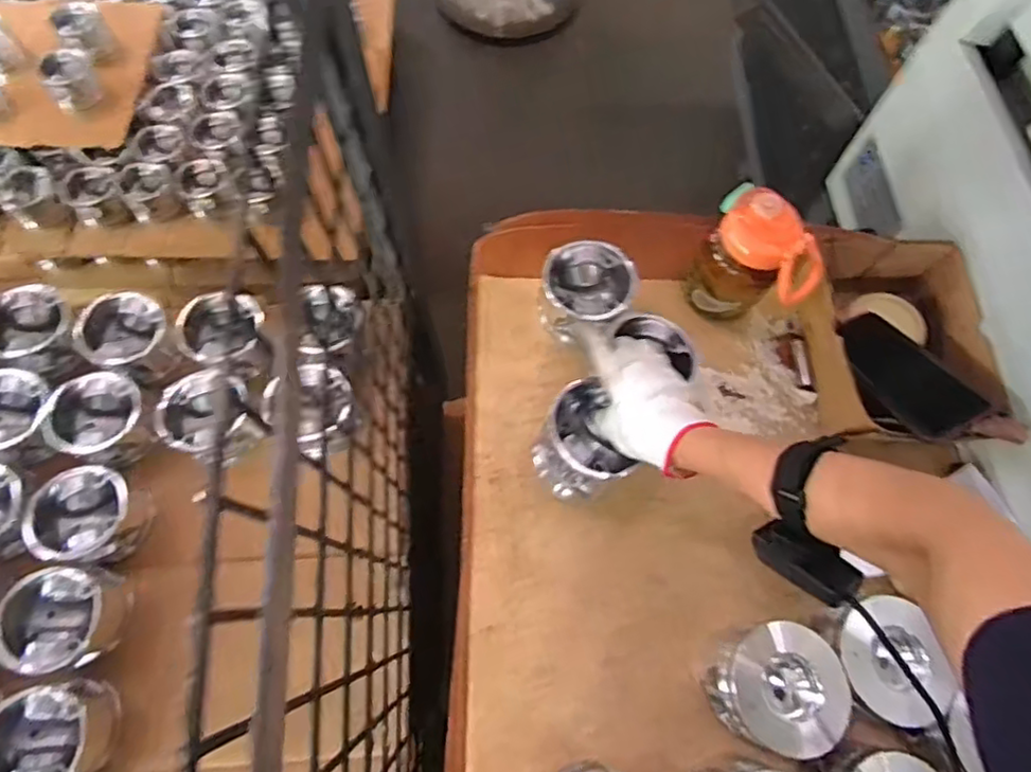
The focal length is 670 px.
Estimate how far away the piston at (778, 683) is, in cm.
56.5
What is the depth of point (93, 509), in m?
0.680
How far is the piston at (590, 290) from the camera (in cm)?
70.7
